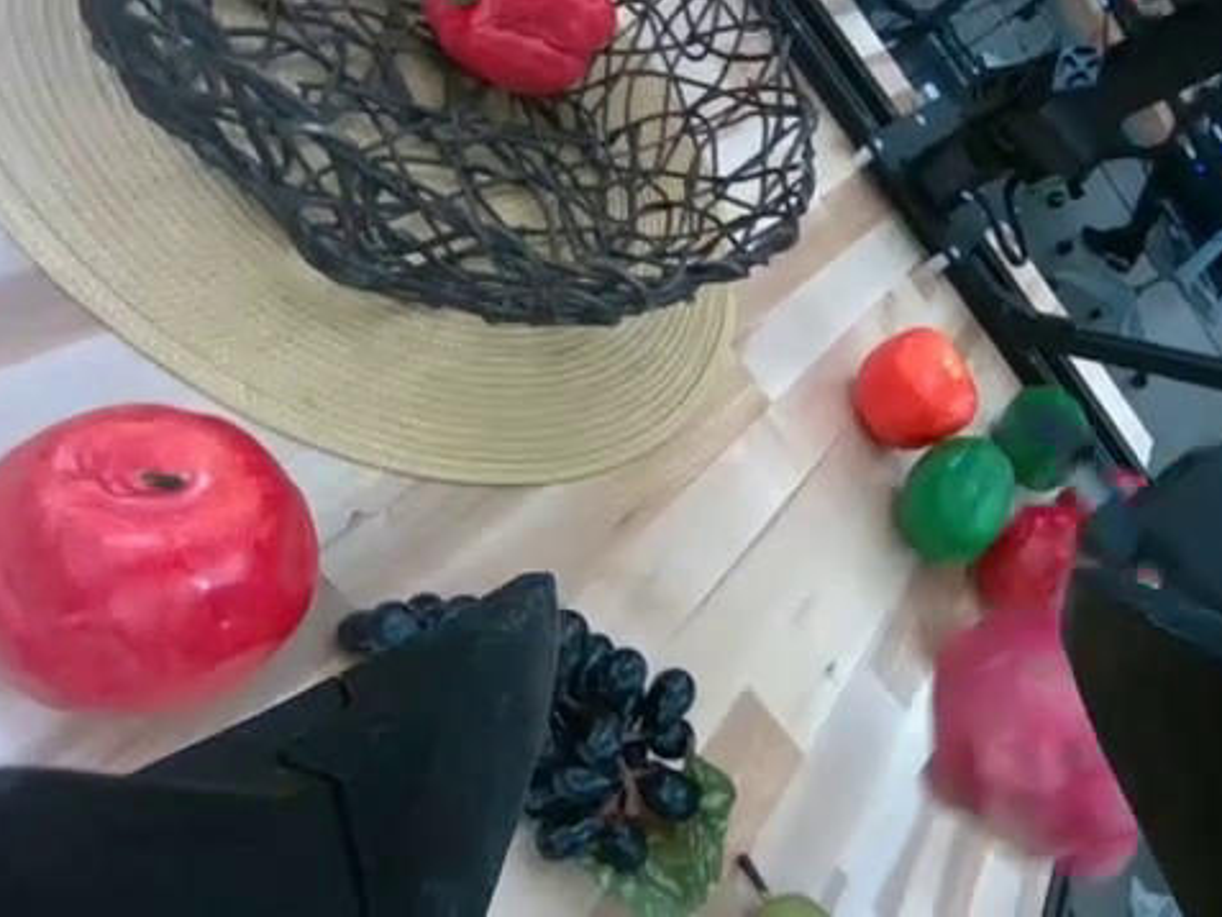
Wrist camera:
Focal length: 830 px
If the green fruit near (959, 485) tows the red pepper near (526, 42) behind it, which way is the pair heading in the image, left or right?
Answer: right
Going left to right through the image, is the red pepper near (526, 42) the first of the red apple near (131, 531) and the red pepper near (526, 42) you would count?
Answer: no
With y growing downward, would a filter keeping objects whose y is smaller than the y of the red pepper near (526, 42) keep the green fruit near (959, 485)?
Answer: no
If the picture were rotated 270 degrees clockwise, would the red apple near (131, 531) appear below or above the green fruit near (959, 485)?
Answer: below
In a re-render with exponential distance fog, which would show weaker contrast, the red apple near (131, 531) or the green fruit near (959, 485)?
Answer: the green fruit
